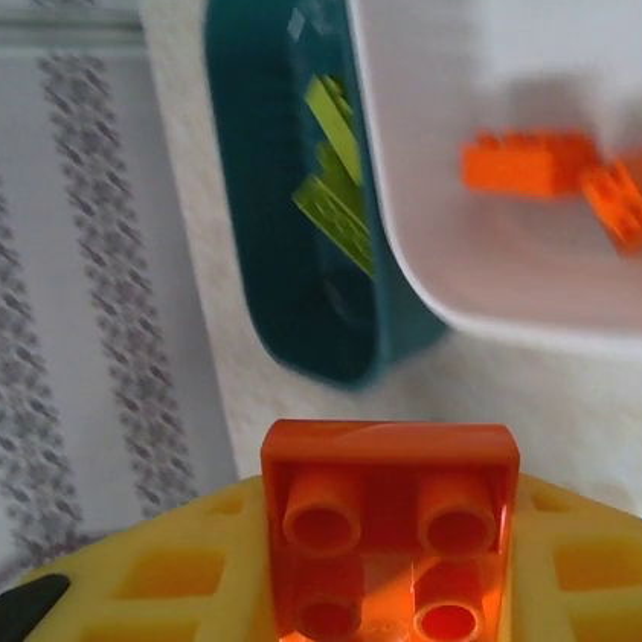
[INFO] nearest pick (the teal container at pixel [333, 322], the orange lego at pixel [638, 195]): the orange lego
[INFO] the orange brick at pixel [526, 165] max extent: 6cm
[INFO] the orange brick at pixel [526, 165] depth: 24cm
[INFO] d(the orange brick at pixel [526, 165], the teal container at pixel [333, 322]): 22cm
